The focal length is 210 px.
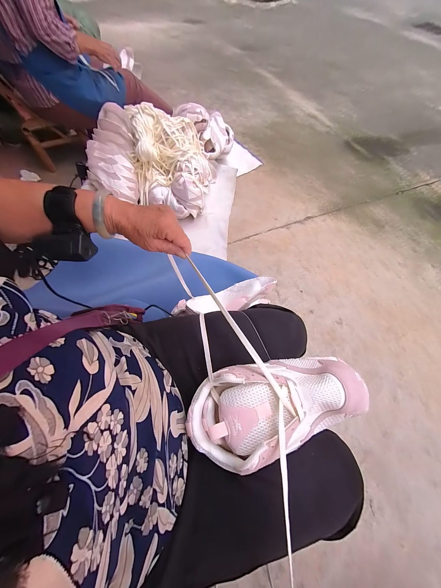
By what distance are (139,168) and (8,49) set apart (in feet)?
1.873

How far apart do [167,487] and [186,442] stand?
53 millimetres

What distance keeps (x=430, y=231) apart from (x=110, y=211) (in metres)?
1.462

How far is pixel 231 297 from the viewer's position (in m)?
0.573

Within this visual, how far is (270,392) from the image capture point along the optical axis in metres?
0.275

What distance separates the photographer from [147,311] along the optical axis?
20.38 inches

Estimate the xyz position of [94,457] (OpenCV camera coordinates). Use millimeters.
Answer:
(-106, 136, 175)

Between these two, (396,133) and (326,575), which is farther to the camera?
(396,133)

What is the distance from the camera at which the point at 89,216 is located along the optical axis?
268 mm

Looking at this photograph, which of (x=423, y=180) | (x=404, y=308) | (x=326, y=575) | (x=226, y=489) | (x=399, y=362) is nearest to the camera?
(x=226, y=489)

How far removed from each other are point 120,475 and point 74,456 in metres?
0.063

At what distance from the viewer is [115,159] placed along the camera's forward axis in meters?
0.875

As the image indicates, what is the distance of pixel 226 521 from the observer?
0.855 ft

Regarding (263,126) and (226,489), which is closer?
(226,489)

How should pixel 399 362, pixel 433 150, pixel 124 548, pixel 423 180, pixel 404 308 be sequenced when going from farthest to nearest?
pixel 433 150
pixel 423 180
pixel 404 308
pixel 399 362
pixel 124 548

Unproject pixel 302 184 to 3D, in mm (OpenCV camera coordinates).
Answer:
(474, -637, 1212)

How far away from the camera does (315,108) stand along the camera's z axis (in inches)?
63.72

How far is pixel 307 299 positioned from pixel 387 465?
562mm

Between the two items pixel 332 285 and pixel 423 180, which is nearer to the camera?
pixel 332 285

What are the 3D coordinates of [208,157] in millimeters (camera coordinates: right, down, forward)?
(-66, -724, 1110)

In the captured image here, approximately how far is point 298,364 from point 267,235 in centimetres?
82.2

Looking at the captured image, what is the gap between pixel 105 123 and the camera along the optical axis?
0.821 meters

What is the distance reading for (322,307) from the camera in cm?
85.6
